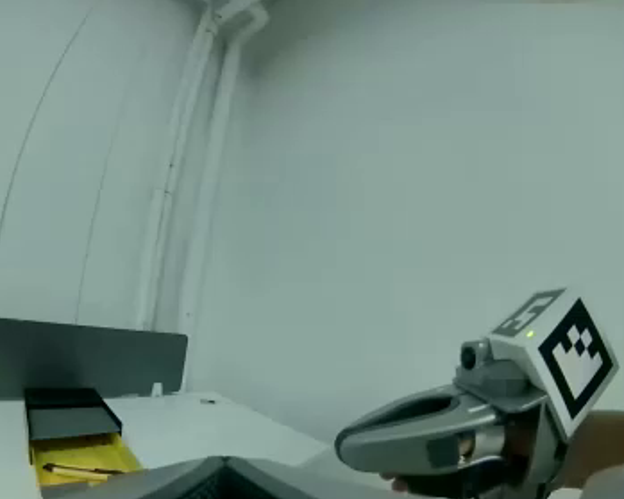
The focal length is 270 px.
| Euclidean the surface at <351, 124>–the surface at <365, 451> | 48.1 inches |
| the surface at <338, 120> z distance from camera | 47.6 inches |
| sensor-to-surface at <108, 109> distance | 33.2 inches |
| sensor-to-surface at <179, 92> distance | 43.9 inches |
| distance the surface at <276, 254> to the surface at <108, 109> | 34.8 inches |
| the surface at <365, 451> vs the surface at <351, 124> closest | The surface at <365, 451> |
